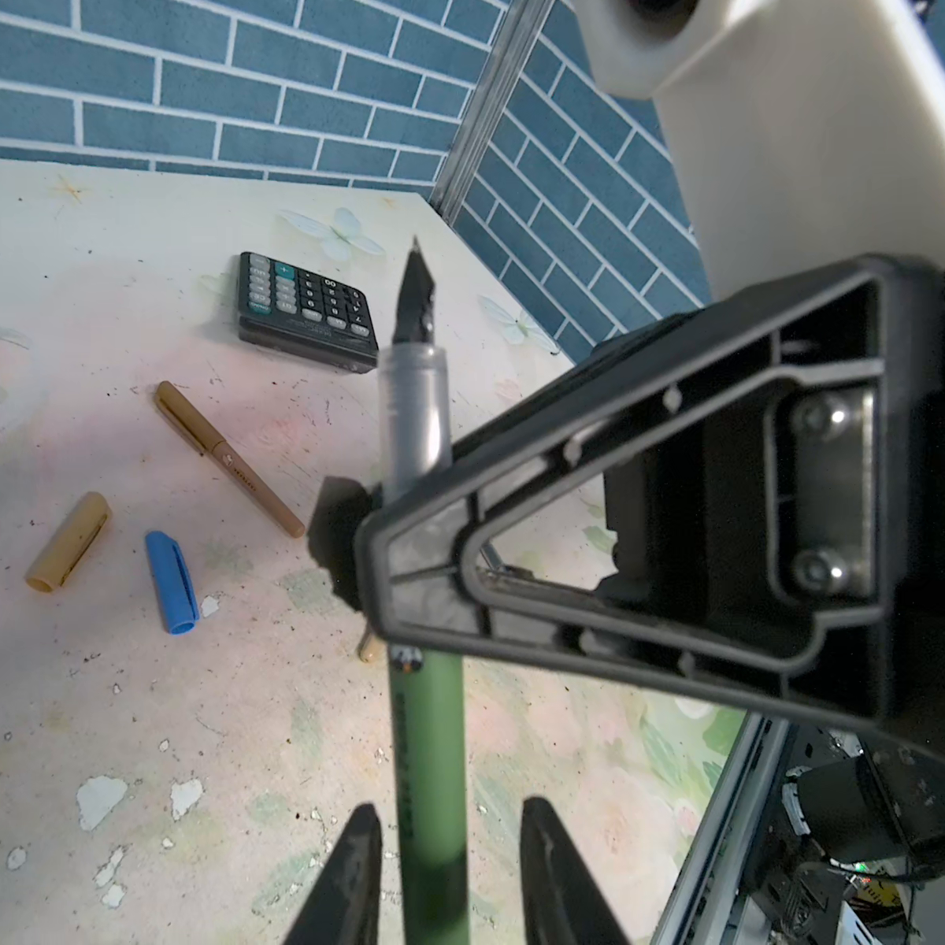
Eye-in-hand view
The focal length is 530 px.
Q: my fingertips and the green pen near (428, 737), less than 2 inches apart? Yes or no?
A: yes
